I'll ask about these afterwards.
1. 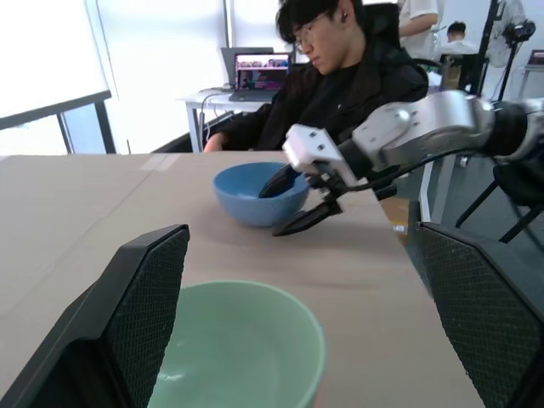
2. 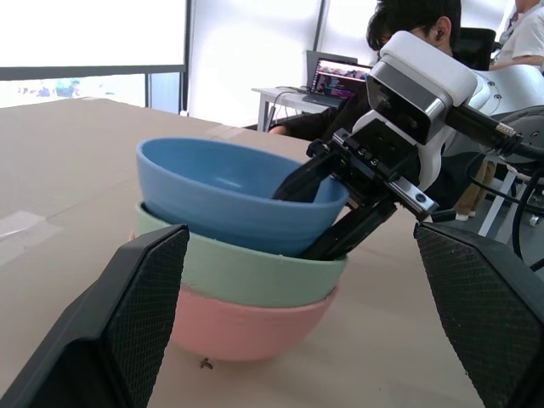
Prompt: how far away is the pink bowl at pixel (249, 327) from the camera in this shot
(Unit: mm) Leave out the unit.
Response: 171

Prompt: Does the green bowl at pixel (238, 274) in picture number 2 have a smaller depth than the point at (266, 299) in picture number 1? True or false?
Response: true

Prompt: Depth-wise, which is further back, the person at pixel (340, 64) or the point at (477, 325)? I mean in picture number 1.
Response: person at pixel (340, 64)

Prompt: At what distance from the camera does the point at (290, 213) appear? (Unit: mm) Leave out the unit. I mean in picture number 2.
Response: 167

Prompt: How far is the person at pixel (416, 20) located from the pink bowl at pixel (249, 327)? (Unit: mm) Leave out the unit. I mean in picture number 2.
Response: 988

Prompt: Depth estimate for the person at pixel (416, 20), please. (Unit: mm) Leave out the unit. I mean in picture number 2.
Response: 883

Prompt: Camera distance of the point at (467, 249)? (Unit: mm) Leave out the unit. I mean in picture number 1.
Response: 78

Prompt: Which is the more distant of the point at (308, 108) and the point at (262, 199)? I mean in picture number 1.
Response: point at (308, 108)

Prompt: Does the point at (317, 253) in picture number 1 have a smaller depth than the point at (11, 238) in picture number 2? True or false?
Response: false

